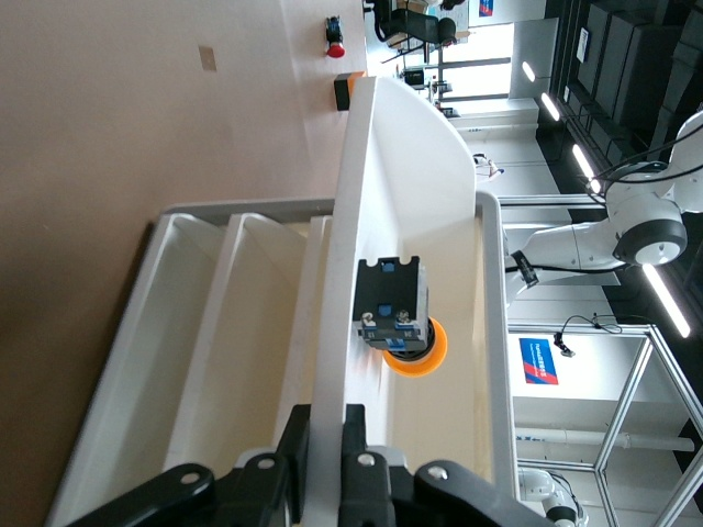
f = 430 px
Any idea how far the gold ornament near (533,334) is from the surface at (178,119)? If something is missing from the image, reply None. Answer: None
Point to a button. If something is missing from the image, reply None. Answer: (394,317)
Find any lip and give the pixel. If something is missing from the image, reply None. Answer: (331,328)
